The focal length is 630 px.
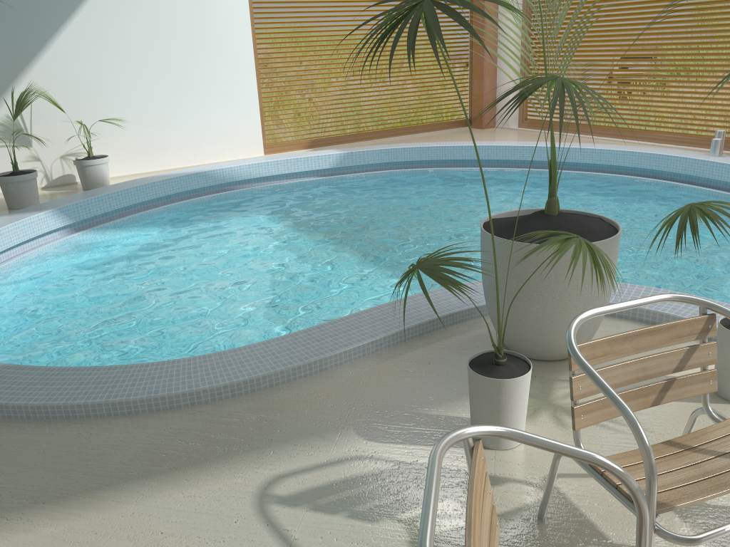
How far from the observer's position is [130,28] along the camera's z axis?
7.95 m

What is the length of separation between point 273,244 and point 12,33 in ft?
13.9

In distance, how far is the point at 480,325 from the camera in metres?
3.55

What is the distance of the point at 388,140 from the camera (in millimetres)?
10337

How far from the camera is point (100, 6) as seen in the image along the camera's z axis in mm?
7706

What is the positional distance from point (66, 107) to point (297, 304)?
5038 mm

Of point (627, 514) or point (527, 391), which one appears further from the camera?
point (527, 391)

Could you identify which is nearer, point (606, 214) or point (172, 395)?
point (172, 395)

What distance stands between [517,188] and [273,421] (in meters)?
5.82

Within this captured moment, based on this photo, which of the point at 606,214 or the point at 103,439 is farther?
the point at 606,214

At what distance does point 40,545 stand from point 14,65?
22.8 feet

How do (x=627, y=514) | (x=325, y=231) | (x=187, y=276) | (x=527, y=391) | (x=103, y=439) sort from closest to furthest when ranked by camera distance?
1. (x=627, y=514)
2. (x=527, y=391)
3. (x=103, y=439)
4. (x=187, y=276)
5. (x=325, y=231)

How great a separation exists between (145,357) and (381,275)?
198 centimetres

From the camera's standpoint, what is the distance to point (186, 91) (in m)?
8.51

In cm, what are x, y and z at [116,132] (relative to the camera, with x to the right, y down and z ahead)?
(-322, -183, 819)

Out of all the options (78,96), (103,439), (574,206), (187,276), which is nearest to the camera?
(103,439)

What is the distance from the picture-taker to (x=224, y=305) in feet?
15.4

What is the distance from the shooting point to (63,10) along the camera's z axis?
7.51 metres

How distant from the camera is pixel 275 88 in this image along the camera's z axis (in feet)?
54.4

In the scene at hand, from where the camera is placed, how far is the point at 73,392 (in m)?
2.90

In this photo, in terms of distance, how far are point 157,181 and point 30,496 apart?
18.9ft

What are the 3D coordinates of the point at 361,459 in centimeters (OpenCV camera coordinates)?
(-2, 73, 246)

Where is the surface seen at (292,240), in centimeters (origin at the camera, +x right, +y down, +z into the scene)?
(-71, -32, 618)
